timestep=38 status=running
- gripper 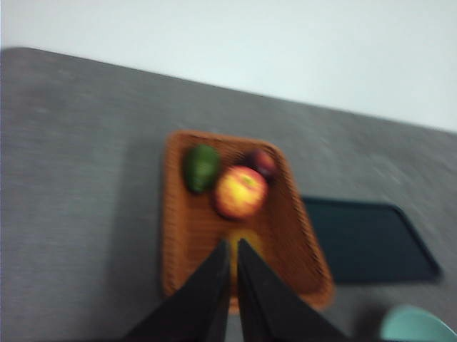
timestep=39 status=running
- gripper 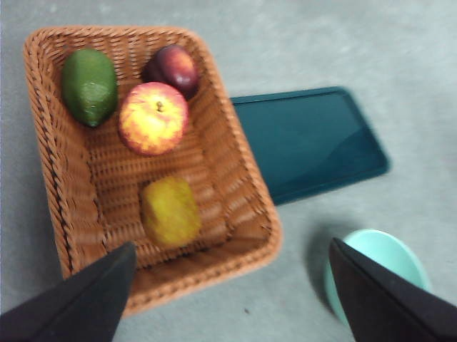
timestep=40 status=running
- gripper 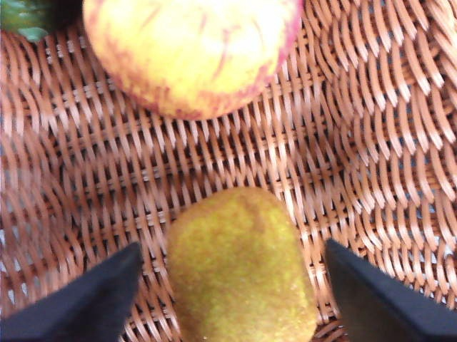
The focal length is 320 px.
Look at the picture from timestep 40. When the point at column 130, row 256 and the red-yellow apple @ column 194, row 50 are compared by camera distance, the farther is the point at column 130, row 256.
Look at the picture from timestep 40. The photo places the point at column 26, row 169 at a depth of 5 inches.
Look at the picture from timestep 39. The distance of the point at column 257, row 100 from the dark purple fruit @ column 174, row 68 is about 6 inches.
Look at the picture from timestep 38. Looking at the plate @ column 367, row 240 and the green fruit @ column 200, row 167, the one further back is the plate.
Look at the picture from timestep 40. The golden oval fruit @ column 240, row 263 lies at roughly 4 inches from the camera.
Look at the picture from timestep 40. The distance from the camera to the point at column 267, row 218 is 4 inches.
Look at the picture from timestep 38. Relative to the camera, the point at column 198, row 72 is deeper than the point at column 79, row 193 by 12 inches.
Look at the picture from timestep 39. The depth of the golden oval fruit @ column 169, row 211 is 12 inches.
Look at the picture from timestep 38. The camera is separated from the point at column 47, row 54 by 27 inches.
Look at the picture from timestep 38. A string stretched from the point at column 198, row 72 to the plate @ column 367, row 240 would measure 20 inches.
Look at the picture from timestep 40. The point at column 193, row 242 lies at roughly 4 inches from the camera.
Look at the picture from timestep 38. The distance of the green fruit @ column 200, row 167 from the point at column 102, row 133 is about 8 inches.
